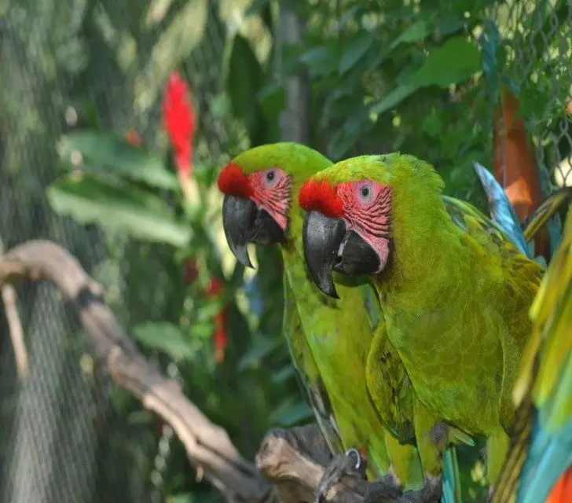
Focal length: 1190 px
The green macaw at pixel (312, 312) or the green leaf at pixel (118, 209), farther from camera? the green leaf
